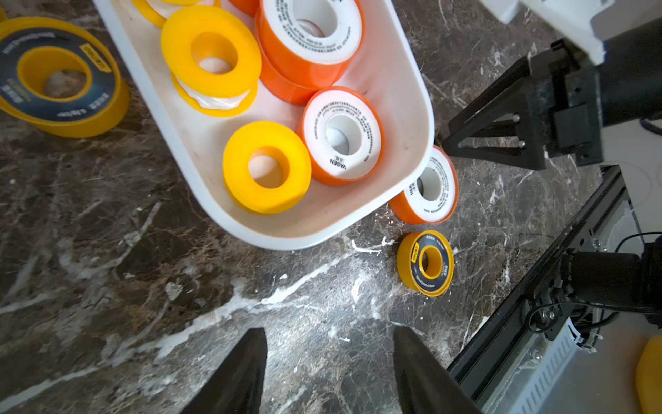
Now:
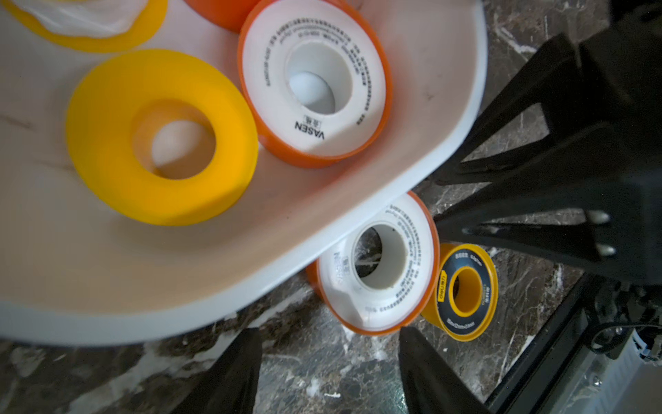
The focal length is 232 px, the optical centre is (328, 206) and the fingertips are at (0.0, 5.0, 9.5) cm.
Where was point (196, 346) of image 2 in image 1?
[263, 294]
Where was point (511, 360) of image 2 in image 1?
[471, 333]
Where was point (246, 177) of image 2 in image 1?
[305, 189]
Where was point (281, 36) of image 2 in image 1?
[323, 111]
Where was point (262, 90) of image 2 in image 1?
[313, 141]
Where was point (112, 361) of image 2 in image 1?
[216, 297]
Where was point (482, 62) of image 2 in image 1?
[431, 133]
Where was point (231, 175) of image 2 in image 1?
[297, 187]
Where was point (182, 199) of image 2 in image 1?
[272, 199]
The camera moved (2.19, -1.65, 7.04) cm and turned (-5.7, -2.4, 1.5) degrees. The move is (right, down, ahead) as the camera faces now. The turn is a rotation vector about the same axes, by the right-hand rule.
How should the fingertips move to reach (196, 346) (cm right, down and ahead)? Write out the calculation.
Match in image 1: (263, 294)
Lens distortion: small
Without the rotation = (263, 294) rotated by (5.7, 2.4, -1.5) degrees = (277, 269)
Shift in x = 277 − 196 = 81 px
Pixels from centre = 277 − 328 = -51 px
Depth = (focal length × move right − pixels from centre × move ahead) ÷ shift = (232 × 2.19 − (-51) × 7.04) ÷ 81 = (508.08 − (-359.04)) ÷ 81 = 867.12 ÷ 81 = 10.7 cm
Right of the camera ≈ -6.1 cm
Down from the camera ≈ 6.1 cm
Offset = (right, down, depth) − fingertips = (-6.1, 6.1, 10.7) − (0.0, 5.0, 9.5) = (-6.1, 1.1, 1.2) cm
Would closing now pinch that exact spot? no
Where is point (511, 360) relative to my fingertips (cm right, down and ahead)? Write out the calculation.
Match in image 1: (471, 333)
Lens distortion: small
Without the rotation = (471, 333) rotated by (5.7, 2.4, -1.5) degrees = (481, 304)
Shift in y = 304 − 360 = -56 px
Pixels from centre = 304 − 206 = 98 px
Depth = (focal length × move down − pixels from centre × move ahead) ÷ shift = (232 × (-1.65) − 98 × 7.04) ÷ (-56) = (-382.8 − 689.92) ÷ (-56) = -1072.72 ÷ (-56) = 19.2 cm
Right of the camera ≈ 15.2 cm
Down from the camera ≈ 12.0 cm
Offset = (right, down, depth) − fingertips = (15.2, 12.0, 19.2) − (0.0, 5.0, 9.5) = (15.2, 7.0, 9.7) cm
Would closing now pinch that exact spot? no
